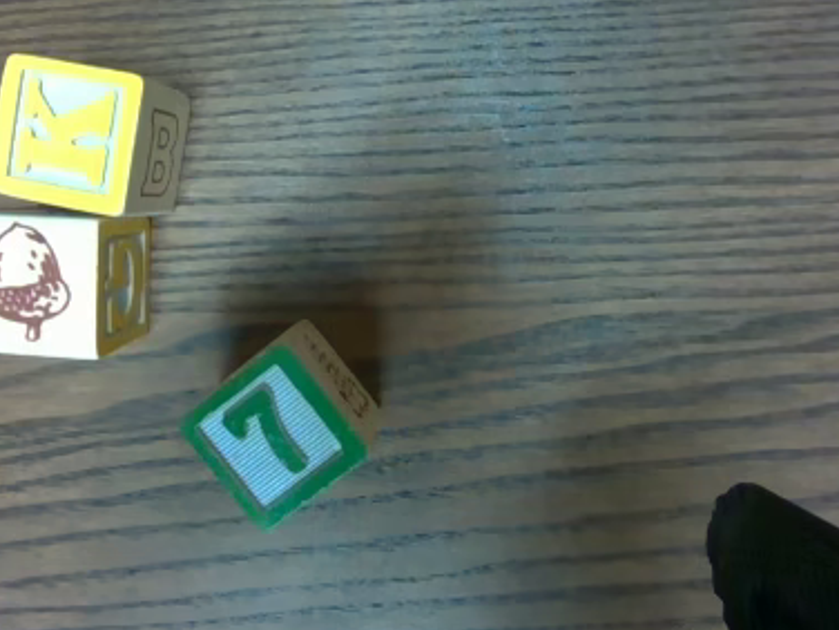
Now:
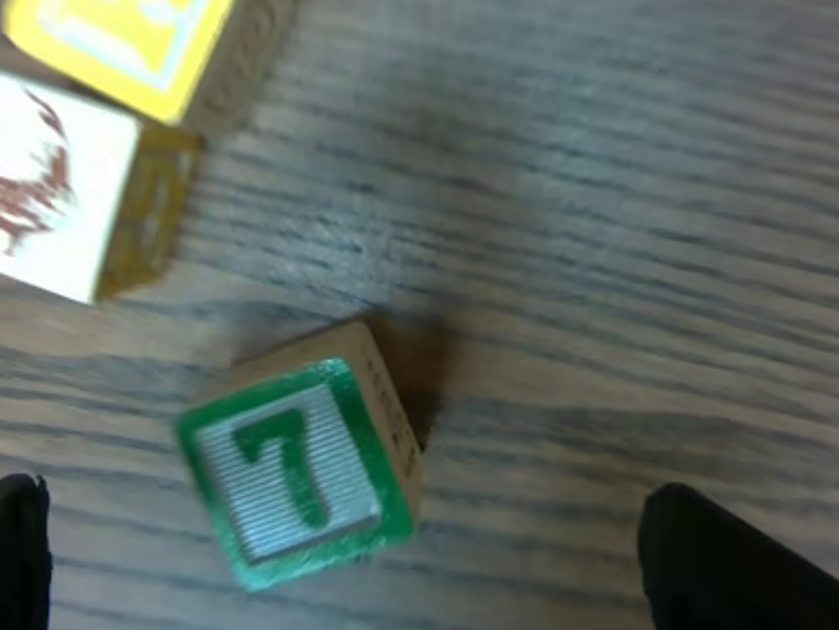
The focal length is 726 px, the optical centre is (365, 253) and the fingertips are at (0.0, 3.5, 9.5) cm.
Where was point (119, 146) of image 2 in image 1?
[89, 241]
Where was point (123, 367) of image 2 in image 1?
[140, 406]
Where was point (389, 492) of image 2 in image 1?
[342, 431]
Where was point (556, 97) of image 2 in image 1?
[399, 115]
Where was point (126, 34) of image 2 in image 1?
[70, 164]
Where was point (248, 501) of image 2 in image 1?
[247, 467]
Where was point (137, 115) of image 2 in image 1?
[95, 216]
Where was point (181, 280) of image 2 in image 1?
[165, 327]
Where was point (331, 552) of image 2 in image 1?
[314, 487]
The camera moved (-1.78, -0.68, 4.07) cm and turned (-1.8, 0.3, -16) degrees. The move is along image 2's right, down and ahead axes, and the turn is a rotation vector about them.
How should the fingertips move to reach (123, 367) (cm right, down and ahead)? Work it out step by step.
Match in image 1: (140, 406)
Lens distortion: small
Corrected for the turn = (140, 406) rotated by (1.8, -0.3, 16) degrees = (107, 315)
Disparity in y = 315 - 367 = -52 px
Pixels from centre = 315 - 253 = 62 px
Depth = (focal length × move down - pixels from centre × move ahead) / disparity = (726 × (-0.68) - 62 × 4.07) / (-52) = (-493.68 - 252.34) / (-52) = -746.02 / (-52) = 14.3 cm
Right of the camera = (x - centre x) × depth / focal length = (123 - 365) × 14.3 / 726 = -4.8 cm
Down from the camera = (y - centre y) × depth / focal length = (367 - 253) × 14.3 / 726 = 2.2 cm
Offset = (right, down, depth) - fingertips = (-4.8, 2.2, 14.3) - (0.0, 3.5, 9.5) = (-4.8, -1.3, 4.8) cm
Would the fingertips close on that exact spot? no
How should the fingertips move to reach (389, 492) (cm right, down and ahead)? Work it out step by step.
Match in image 1: (342, 431)
Lens distortion: small
Corrected for the turn = (342, 431) rotated by (1.8, -0.3, 16) degrees = (294, 394)
Disparity in y = 394 - 492 = -98 px
Pixels from centre = 394 - 253 = 141 px
Depth = (focal length × move down - pixels from centre × move ahead) / disparity = (726 × (-0.68) - 141 × 4.07) / (-98) = (-493.68 - 573.87) / (-98) = -1067.55 / (-98) = 10.9 cm
Right of the camera = (x - centre x) × depth / focal length = (389 - 365) × 10.9 / 726 = 0.4 cm
Down from the camera = (y - centre y) × depth / focal length = (492 - 253) × 10.9 / 726 = 3.6 cm
Offset = (right, down, depth) - fingertips = (0.4, 3.6, 10.9) - (0.0, 3.5, 9.5) = (0.4, 0.1, 1.4) cm
Would the fingertips close on that exact spot? maybe
